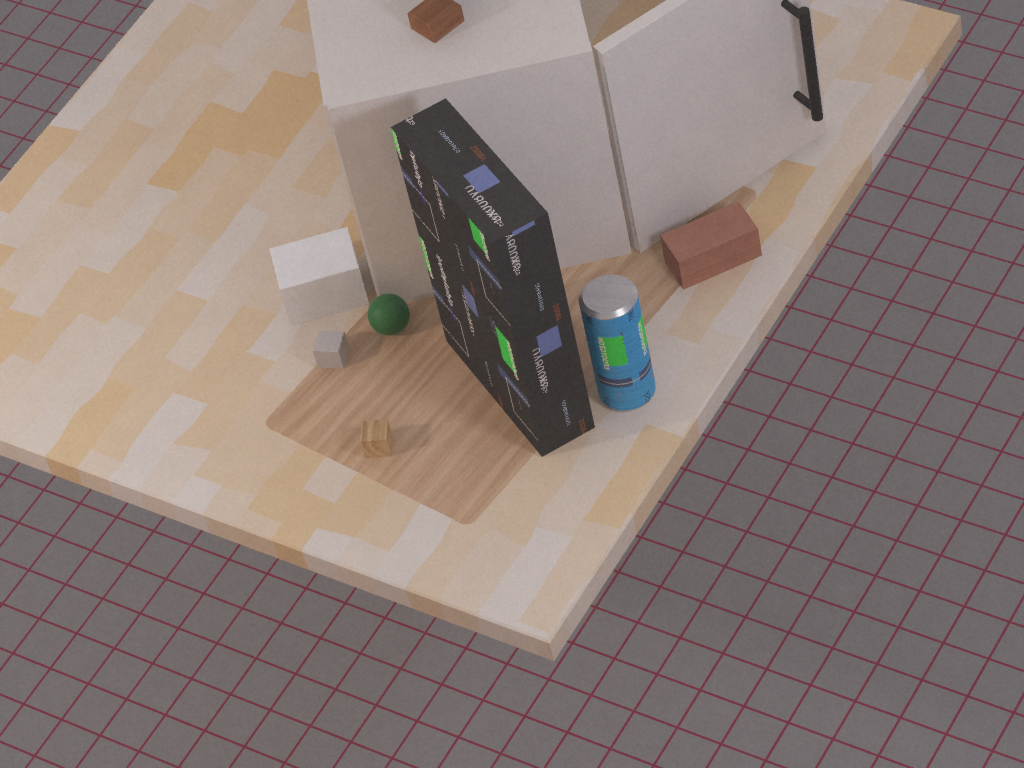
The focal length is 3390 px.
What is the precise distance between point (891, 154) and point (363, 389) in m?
1.213

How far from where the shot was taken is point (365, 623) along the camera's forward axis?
3.817 metres

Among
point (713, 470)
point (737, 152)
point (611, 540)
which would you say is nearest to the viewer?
point (611, 540)

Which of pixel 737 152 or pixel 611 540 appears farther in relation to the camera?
pixel 737 152

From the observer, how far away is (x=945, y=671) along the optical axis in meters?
3.647

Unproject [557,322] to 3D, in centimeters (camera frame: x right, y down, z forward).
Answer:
(4.0, -5.4, 296.0)

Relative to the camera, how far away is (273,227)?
130.43 inches

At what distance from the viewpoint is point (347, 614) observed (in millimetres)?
3829

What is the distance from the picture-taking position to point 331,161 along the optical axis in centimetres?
336.1

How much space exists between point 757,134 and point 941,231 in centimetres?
90.3

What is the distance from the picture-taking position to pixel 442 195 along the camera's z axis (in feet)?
9.578

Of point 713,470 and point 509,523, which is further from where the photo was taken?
point 713,470

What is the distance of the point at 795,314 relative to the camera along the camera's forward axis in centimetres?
401.8

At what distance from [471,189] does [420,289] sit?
1.062ft

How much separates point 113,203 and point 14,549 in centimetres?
73.2

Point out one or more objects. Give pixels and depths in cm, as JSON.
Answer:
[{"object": "ball", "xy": [388, 314], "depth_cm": 316.4}]

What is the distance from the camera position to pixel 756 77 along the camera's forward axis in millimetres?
3163

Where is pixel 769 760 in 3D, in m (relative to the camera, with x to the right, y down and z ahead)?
(0.274, 0.401, 3.608)
